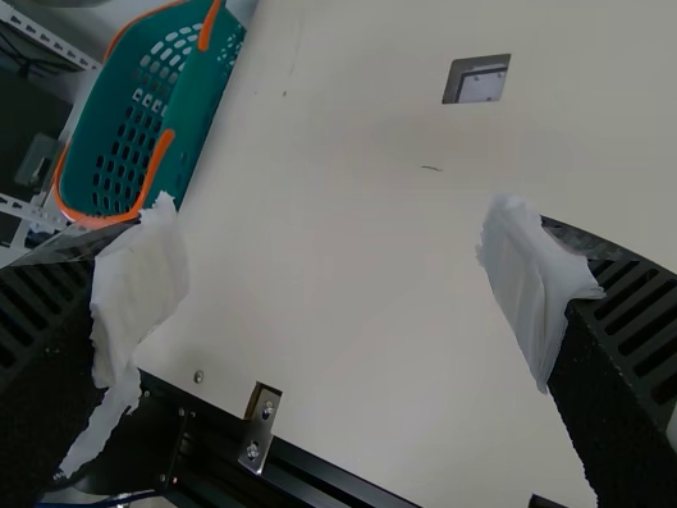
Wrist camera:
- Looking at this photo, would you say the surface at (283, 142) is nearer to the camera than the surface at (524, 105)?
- No.
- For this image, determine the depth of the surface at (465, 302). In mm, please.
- Roughly 420 millimeters.
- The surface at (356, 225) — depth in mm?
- Roughly 510 millimeters.
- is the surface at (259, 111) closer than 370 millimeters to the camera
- No.
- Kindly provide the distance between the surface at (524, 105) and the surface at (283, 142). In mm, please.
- Roughly 290 millimeters.
